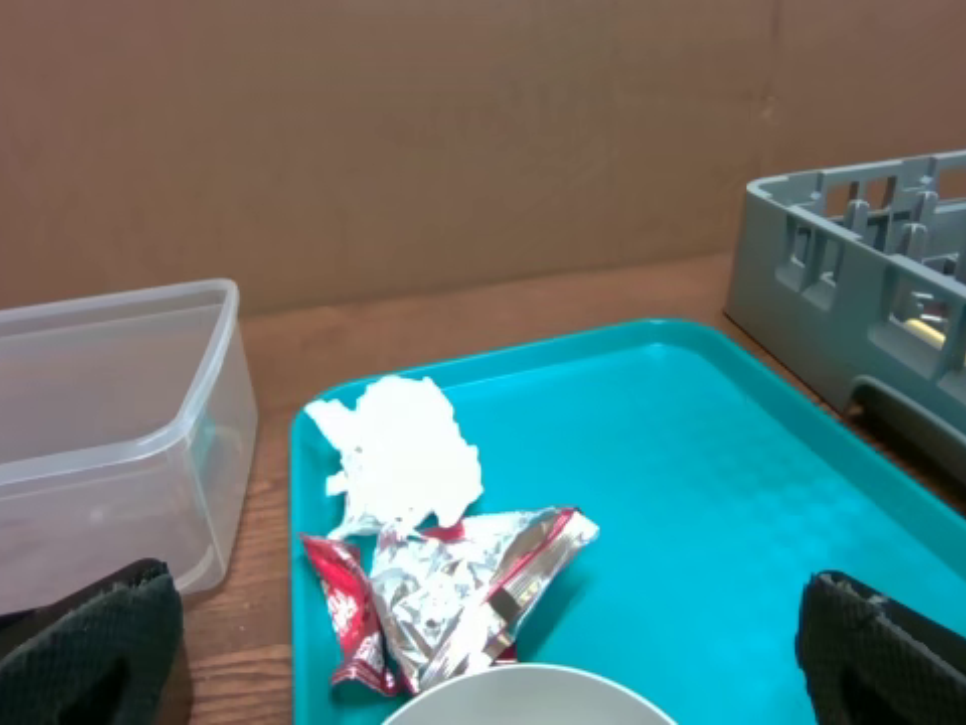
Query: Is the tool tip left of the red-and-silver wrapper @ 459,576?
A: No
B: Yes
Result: A
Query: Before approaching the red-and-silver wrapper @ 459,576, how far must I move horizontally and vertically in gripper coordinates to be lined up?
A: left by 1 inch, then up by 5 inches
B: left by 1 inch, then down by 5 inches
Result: B
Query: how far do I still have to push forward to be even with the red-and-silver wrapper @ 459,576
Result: 5 inches
